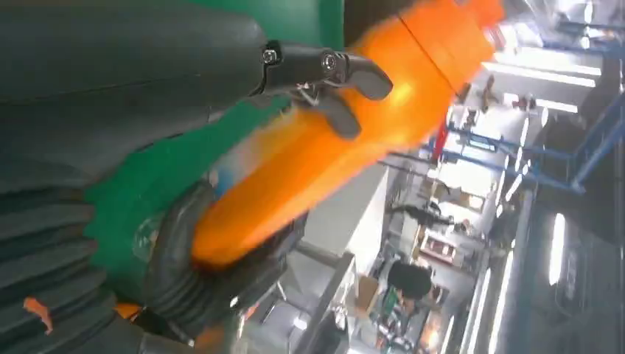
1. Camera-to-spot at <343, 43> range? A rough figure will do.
68 cm
